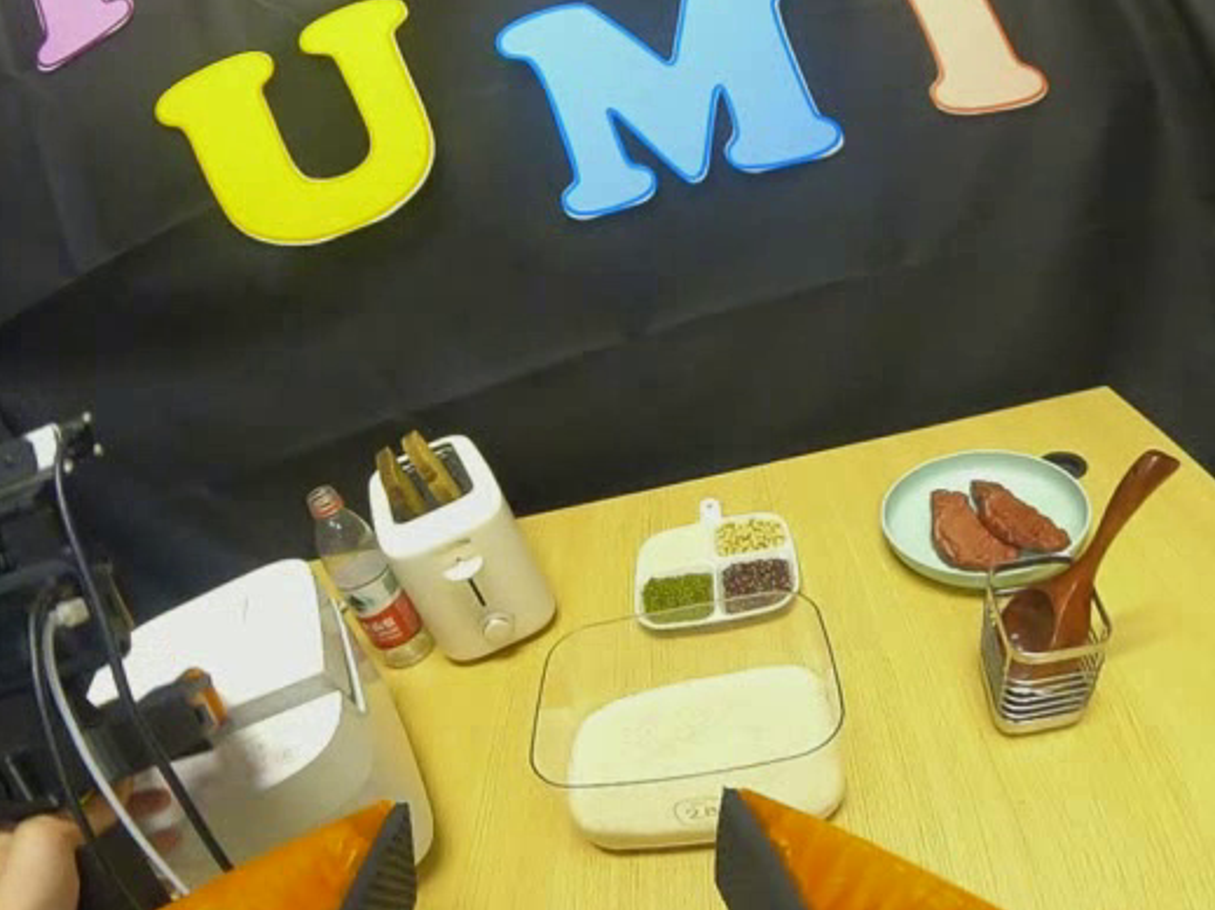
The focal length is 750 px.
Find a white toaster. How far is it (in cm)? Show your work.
Pixel: (478, 590)
Endpoints: (399, 579), (514, 521)
Size in the image = √((514 − 399)² + (579 − 521)²) = 129 px
True size ≈ 12.2 cm
Depth = focal length × true size / size in the image = 750 × 12.2 / 129 = 70.9 cm
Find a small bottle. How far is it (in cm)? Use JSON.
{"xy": [352, 555], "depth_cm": 69.3}
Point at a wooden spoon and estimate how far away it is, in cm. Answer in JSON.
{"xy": [1049, 614], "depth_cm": 42.1}
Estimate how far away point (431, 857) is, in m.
0.52
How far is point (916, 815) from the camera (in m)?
0.42
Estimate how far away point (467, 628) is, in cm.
70.9
